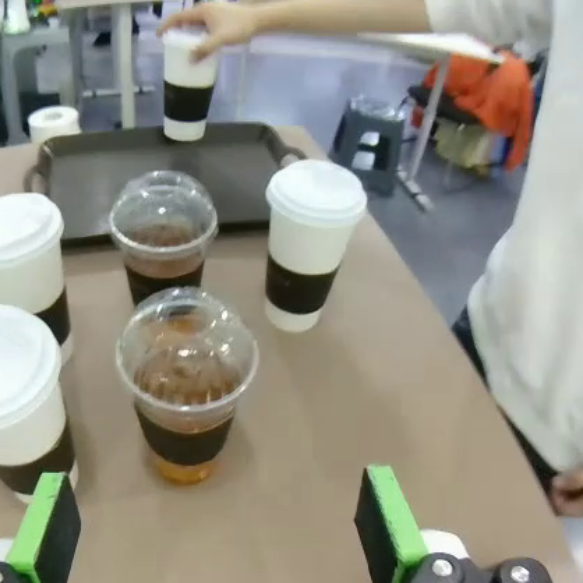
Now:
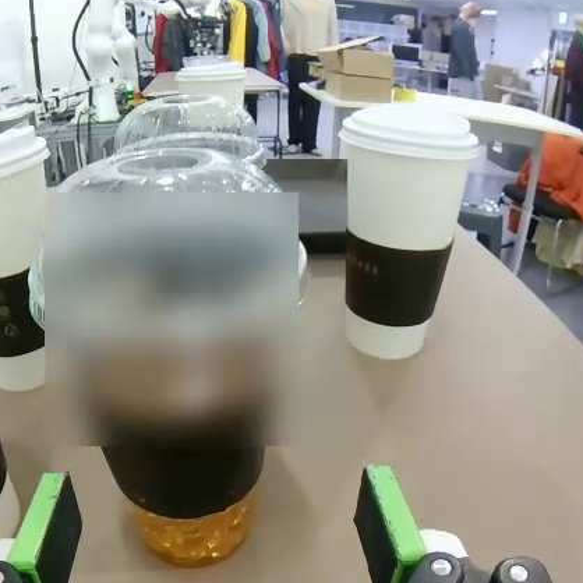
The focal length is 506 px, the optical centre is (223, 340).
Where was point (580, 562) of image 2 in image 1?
[412, 476]
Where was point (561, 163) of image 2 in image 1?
[468, 71]
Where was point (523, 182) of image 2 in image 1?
[428, 84]
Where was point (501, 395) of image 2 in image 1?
[370, 359]
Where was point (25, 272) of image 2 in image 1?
[52, 306]
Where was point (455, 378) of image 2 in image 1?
[339, 346]
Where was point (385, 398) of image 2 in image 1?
[292, 363]
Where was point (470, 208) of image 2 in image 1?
[372, 110]
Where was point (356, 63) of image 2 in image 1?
out of view
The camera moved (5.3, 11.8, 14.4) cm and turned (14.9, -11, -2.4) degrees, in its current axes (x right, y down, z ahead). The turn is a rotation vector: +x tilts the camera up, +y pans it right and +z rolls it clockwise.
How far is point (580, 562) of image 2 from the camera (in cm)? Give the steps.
In image 1: (412, 476)
Lens distortion: too large to triangulate
Depth ≈ 19.8 cm
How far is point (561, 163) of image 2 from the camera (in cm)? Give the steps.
In image 1: (468, 71)
Lens distortion: too large to triangulate
Depth ≈ 214.0 cm
